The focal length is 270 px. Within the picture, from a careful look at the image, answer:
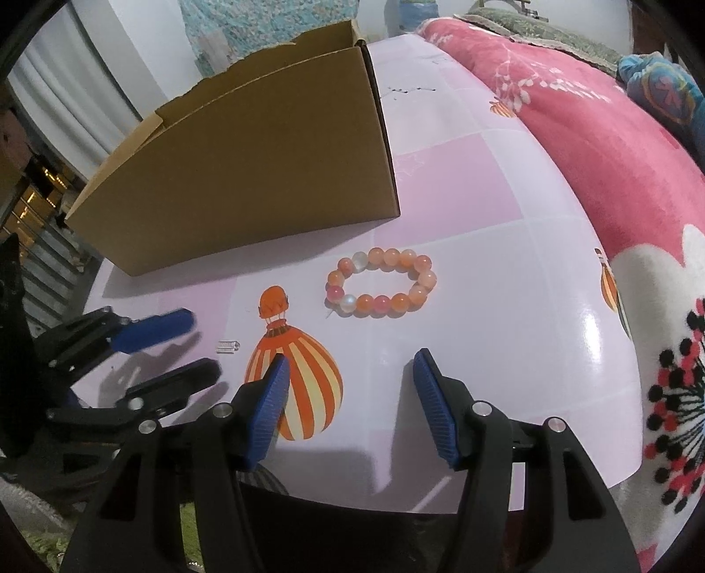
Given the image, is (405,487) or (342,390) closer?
(405,487)

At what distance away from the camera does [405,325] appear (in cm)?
13.6

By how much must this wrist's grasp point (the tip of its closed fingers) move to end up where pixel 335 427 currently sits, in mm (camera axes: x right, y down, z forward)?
(-8, 30, -7)

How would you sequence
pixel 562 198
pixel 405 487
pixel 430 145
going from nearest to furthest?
pixel 405 487, pixel 562 198, pixel 430 145

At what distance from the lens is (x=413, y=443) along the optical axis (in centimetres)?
10.8

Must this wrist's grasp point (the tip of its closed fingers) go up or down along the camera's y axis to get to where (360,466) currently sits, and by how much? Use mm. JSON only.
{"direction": "down", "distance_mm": 47}

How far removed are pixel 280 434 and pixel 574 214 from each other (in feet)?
0.70

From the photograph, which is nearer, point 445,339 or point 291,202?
point 445,339

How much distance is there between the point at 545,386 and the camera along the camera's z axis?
3.65 inches

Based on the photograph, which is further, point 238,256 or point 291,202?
point 238,256

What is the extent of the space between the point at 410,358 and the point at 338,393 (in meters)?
0.04

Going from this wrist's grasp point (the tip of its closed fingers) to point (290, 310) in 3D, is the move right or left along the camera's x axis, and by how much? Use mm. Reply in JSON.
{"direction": "left", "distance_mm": 37}

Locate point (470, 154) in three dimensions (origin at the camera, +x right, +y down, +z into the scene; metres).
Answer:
(0.090, -0.103, 0.170)

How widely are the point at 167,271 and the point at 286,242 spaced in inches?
5.40

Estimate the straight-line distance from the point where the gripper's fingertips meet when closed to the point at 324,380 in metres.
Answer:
0.02

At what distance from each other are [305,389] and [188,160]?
5.61 inches

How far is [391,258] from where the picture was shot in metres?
0.15

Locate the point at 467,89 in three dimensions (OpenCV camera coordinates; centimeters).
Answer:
(13.1, -22.6, 21.9)

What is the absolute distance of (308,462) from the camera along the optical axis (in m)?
0.12

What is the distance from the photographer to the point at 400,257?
152mm

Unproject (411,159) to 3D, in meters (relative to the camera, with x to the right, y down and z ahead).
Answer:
(0.048, -0.104, 0.191)

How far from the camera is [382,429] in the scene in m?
0.12

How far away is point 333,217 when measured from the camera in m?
0.17

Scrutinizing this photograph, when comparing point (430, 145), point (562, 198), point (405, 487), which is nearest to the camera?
point (405, 487)

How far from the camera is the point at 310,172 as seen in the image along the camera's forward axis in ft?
0.45

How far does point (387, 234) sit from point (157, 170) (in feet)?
0.50

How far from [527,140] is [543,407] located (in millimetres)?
195
